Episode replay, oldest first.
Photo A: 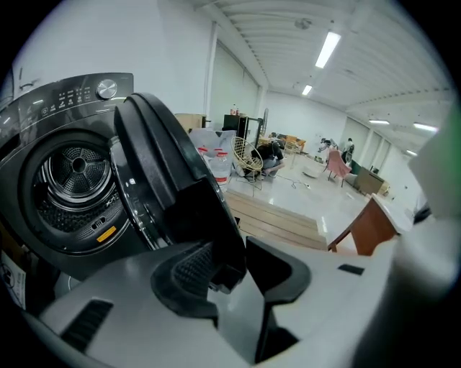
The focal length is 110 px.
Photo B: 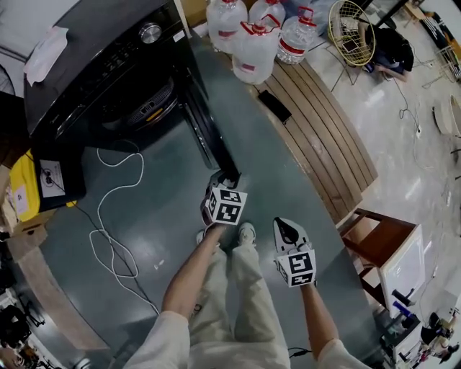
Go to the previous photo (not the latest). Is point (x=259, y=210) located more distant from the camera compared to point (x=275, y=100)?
no
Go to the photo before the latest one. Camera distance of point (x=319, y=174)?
281 centimeters
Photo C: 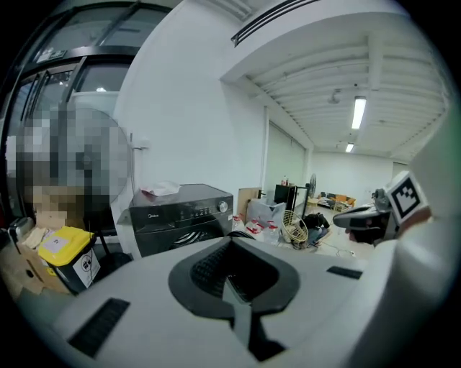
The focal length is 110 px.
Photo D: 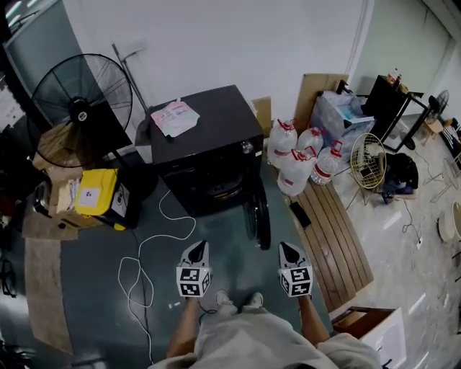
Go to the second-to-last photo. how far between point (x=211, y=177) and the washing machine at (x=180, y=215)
98 centimeters
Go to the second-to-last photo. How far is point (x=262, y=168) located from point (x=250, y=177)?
36 centimeters
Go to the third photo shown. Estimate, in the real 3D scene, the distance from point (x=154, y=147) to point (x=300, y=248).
275 centimeters
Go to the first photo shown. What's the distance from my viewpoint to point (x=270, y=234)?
84 centimeters
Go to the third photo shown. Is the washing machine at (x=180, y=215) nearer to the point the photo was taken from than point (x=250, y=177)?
yes
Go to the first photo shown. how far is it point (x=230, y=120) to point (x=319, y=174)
308 centimeters
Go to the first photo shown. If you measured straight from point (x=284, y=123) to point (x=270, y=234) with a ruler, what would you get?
553 centimeters
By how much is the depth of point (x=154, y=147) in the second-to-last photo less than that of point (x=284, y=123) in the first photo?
360 centimeters
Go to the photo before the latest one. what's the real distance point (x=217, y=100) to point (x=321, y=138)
448 centimeters
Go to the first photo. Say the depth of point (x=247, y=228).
87 centimeters
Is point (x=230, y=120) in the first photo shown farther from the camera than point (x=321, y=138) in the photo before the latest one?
no
